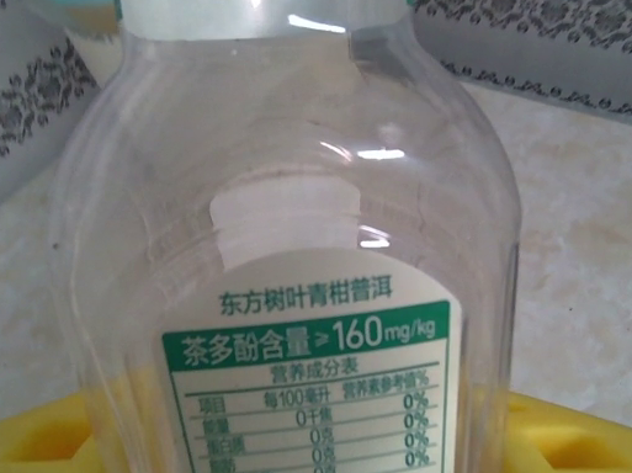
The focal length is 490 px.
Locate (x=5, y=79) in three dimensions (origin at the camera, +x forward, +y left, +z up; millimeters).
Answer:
(533, 349, 176)

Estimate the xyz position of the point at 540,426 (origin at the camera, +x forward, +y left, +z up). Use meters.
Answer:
(0.072, -0.033, -0.028)

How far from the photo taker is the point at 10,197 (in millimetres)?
570

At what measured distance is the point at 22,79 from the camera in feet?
1.802

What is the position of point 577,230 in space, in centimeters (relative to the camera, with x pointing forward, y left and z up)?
(45.3, -24.5, 0.5)

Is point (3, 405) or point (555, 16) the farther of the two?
point (555, 16)

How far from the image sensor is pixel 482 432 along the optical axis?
7.4cm

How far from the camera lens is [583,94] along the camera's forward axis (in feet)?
1.995

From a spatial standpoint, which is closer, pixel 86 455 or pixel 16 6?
pixel 86 455

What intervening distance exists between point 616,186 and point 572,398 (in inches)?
9.13

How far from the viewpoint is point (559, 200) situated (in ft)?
1.563

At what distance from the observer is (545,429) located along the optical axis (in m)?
0.072

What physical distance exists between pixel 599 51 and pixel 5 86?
2.249 ft

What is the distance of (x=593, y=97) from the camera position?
604mm

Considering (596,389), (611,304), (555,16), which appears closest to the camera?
(596,389)

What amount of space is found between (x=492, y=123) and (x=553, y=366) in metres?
0.288

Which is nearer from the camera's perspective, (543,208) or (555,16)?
(543,208)

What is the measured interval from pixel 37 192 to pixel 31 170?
0.048 m

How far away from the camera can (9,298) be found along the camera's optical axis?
1.577 feet

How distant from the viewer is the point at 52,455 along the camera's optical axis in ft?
0.234

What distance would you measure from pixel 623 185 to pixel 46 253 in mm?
598

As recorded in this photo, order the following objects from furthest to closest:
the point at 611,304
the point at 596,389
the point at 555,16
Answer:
the point at 555,16 → the point at 611,304 → the point at 596,389

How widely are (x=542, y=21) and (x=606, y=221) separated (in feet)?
0.876
